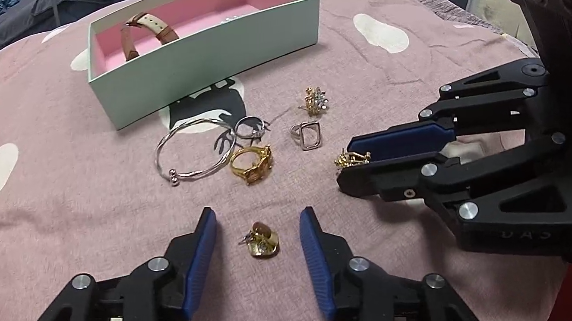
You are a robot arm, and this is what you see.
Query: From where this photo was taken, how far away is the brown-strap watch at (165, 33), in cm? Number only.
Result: 19.5
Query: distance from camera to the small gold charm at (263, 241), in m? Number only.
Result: 0.117
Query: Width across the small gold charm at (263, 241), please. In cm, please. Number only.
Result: 1.6
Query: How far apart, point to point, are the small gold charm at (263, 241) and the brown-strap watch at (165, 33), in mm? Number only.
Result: 176
